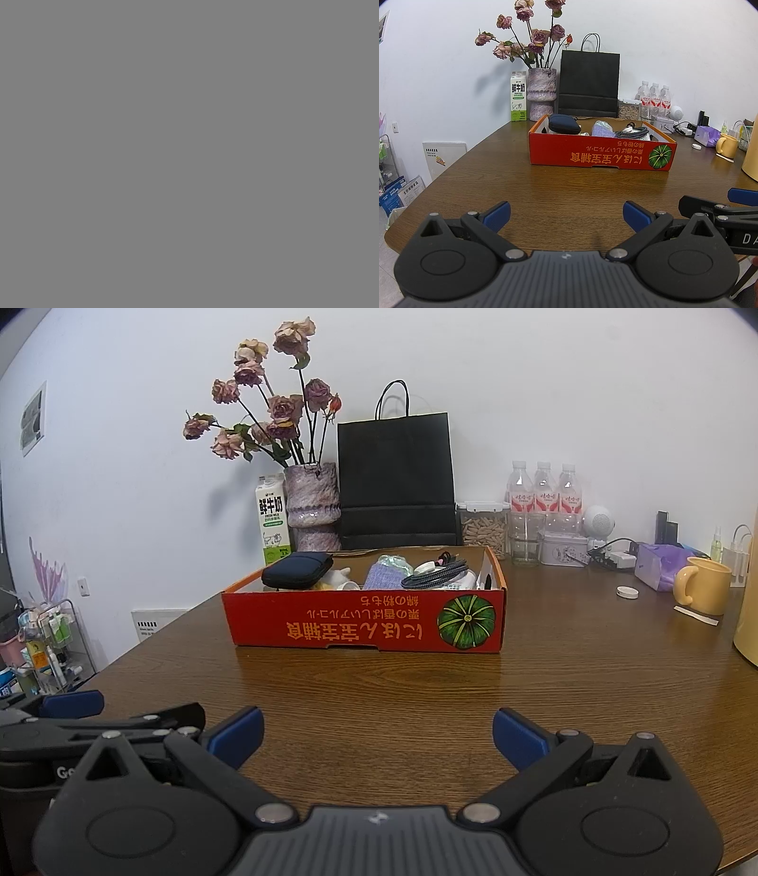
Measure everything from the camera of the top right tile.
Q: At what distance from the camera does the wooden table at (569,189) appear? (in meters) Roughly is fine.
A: Estimated at 0.31 meters.
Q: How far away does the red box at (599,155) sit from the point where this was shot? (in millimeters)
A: I'd say 370 millimeters.
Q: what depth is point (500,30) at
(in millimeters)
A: Approximately 710 millimeters.
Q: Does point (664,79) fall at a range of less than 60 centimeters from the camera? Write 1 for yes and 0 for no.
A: 0
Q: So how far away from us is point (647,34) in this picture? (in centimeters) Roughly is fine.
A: I'd estimate 68 centimeters.
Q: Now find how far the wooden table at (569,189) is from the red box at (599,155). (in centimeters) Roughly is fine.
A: Looks like 11 centimeters.
